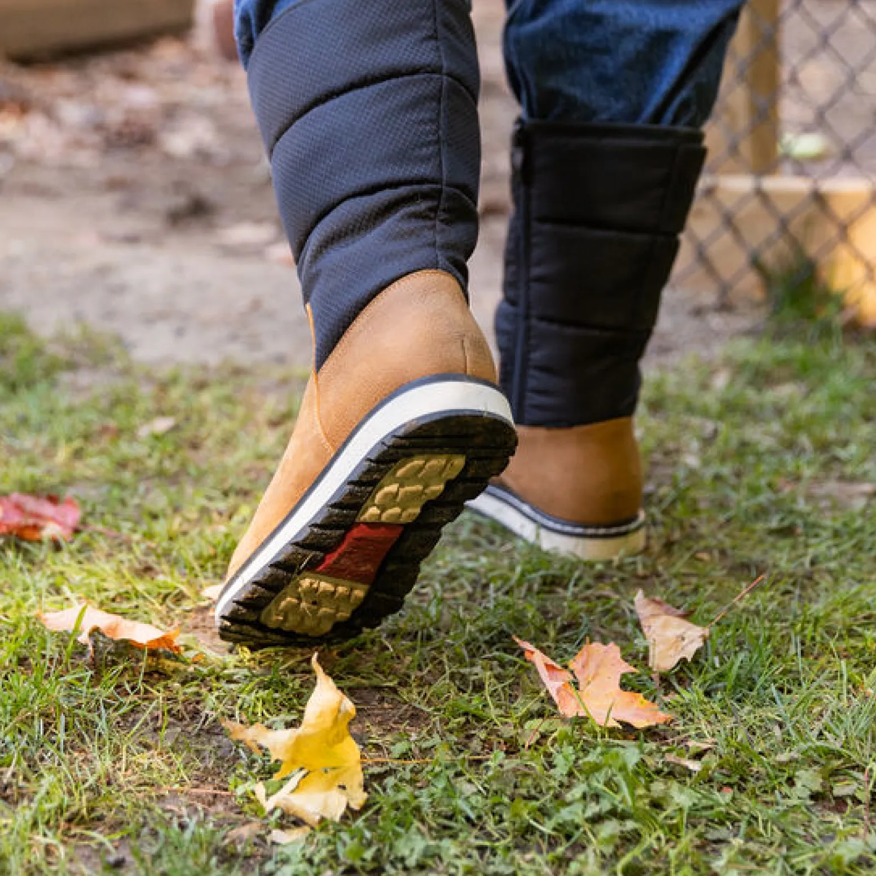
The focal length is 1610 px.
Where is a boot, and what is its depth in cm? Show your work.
Location: (584, 325)
Endpoints: (559, 549), (608, 125)
Apparent span = √((608 - 559)² + (549 - 125)²) = 427 px
Real span ≈ 32.8 cm
Depth = focal length × real span / apparent span = 1610 × 32.8 / 427 = 123.7 cm
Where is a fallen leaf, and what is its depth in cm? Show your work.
Location: (313, 756)
Endpoints: (315, 654), (315, 824)
Apparent span = 824 - 654 = 170 px
Real span ≈ 9.8 cm
Depth = focal length × real span / apparent span = 1610 × 9.8 / 170 = 92.8 cm
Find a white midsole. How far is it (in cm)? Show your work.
Location: (362, 446)
Endpoints: (215, 609), (478, 383)
Apparent span = √((478 - 215)² + (609 - 383)²) = 347 px
Real span ≈ 20.1 cm
Depth = focal length × real span / apparent span = 1610 × 20.1 / 347 = 93.3 cm
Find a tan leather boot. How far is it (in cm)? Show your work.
Location: (370, 470)
Endpoints: (271, 644), (465, 302)
Apparent span = √((465 - 271)² + (644 - 302)²) = 393 px
Real span ≈ 23.5 cm
Depth = focal length × real span / apparent span = 1610 × 23.5 / 393 = 96.3 cm
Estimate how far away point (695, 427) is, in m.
1.560
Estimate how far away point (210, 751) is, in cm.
98.9
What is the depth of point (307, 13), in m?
0.977
